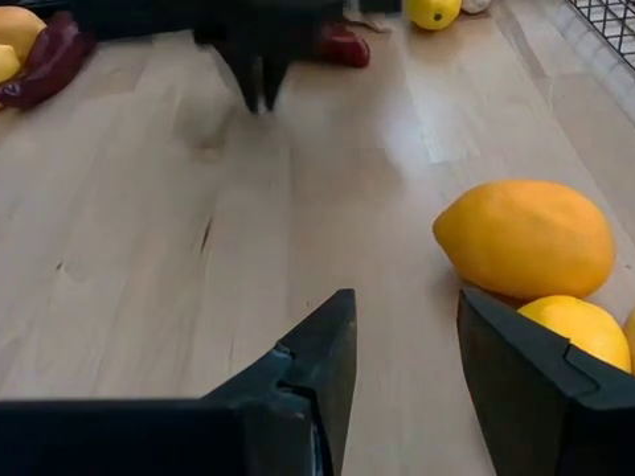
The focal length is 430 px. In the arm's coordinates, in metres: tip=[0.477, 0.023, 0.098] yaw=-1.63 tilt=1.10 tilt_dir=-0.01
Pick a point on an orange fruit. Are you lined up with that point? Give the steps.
Orange fruit: at (523, 238)
Where the gripper would land if lowered straight down: (409, 433)
Error right in the image ~ 0.053 m
Error up in the image ~ 0.061 m
Image right, in the arm's axes = (cos(yaw), sin(yaw)) = (cos(-1.63), sin(-1.63)) = (-0.059, -0.998)
Image up, in the arm's axes = (-sin(yaw), cos(yaw)) = (0.998, -0.059)
Move = error right * image right + error up * image up = 0.053 * (-0.059, -0.998) + 0.061 * (0.998, -0.059) = (0.058, -0.056) m
New position = tip + move = (0.477, 0.023) + (0.058, -0.056) = (0.535, -0.033) m
Length of the move = sqrt(0.058**2 + (-0.056)**2) = 0.081 m
Lined up (within 0.02 m)? 0.081 >= 0.02, so no
